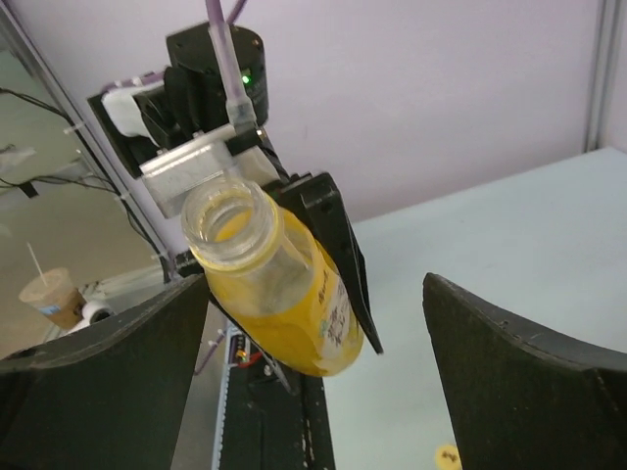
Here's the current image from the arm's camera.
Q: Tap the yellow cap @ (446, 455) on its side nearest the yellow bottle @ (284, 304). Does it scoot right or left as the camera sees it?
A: right
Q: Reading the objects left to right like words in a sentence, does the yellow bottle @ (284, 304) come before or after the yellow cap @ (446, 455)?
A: before
